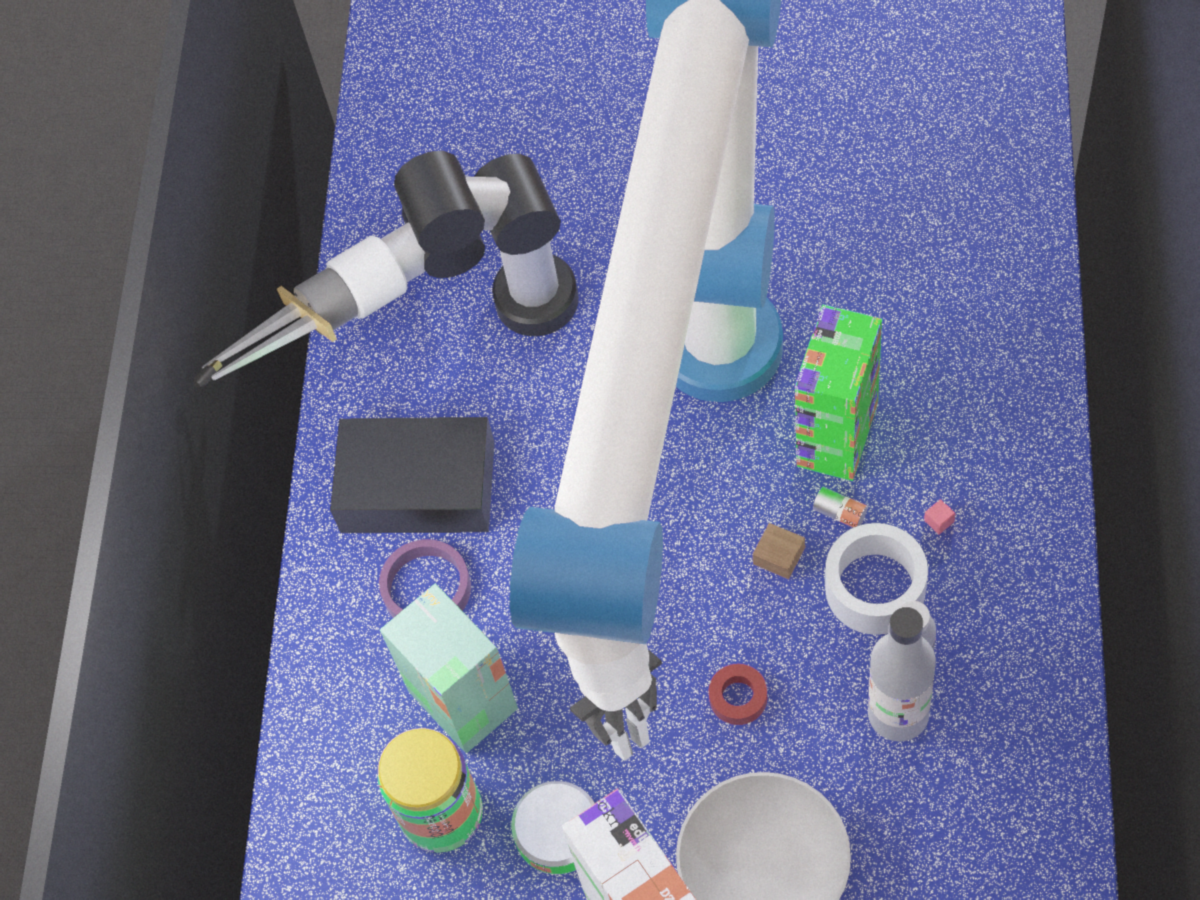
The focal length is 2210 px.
I'd like the distance from the camera to the point at (1092, 330). Answer in a sentence.
=> From the lens, the point at (1092, 330) is about 9.4 ft away.
From this vantage point, how far off is the bowl @ (763, 842)? Answer in a sentence.
=> The bowl @ (763, 842) appears at a camera distance of 7.0 ft.
Find the distance between the plug @ (206, 374) and the camera. Answer in a sentence.
=> The distance between the lens and the plug @ (206, 374) is 7.5 ft.
Estimate the camera's range to the point at (974, 848). Answer in a sentence.
=> The point at (974, 848) is at a depth of 6.9 ft.
How far into the scene is the point at (384, 250), counting from the camera? Answer in a sentence.
=> The point at (384, 250) lies at roughly 7.7 ft from the camera.
What is the depth value of the point at (380, 487)? Answer in a sentence.
=> The z-distance from the camera to the point at (380, 487) is 7.5 ft.
Distance of the point at (1001, 757) from the lens? Answer in a sentence.
=> From the lens, the point at (1001, 757) is about 7.1 ft away.
How far apart, point to point, are the plug @ (206, 374) and the point at (1092, 330)? Answer in a sentence.
=> The distance from the plug @ (206, 374) to the point at (1092, 330) is 3.9 ft.
